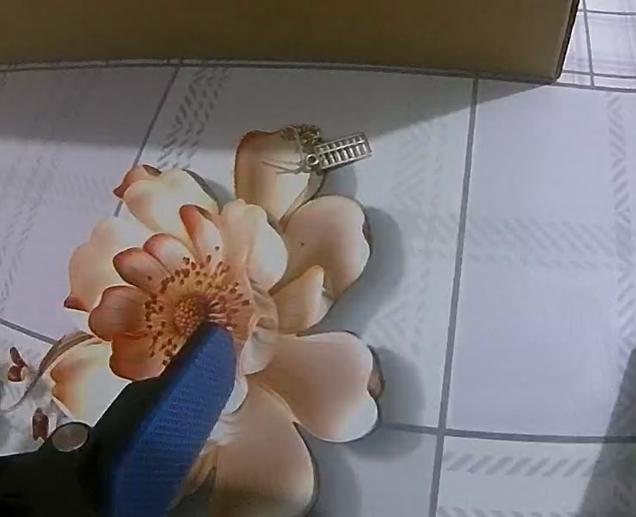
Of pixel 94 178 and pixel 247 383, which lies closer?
pixel 247 383

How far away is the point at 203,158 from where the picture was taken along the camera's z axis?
153mm

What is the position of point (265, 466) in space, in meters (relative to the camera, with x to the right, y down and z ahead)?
(-0.014, 0.048, 0.116)

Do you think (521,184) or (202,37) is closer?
(521,184)

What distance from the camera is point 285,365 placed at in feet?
0.406

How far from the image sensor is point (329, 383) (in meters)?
0.119

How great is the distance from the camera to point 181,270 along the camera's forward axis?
0.460 ft

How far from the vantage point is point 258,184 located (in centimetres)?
14.4

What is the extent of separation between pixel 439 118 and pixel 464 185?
0.023 m

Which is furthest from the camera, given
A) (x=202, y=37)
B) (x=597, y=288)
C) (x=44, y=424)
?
(x=202, y=37)

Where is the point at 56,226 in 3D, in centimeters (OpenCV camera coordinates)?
(-8.7, -0.7, 15.7)

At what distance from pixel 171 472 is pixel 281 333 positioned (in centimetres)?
4.8

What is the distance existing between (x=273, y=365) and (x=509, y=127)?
3.48 inches

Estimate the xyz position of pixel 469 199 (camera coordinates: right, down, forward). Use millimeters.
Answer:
(38, -15, 128)

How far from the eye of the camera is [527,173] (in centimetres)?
12.7

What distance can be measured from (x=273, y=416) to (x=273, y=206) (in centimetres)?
5.5

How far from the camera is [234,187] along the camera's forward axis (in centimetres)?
14.6

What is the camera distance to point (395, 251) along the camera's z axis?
12.8 cm

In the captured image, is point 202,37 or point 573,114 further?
point 202,37

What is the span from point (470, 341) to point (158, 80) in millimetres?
132

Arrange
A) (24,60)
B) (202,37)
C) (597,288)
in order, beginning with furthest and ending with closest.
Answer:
(24,60) > (202,37) > (597,288)

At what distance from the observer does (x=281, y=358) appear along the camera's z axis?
12.4cm
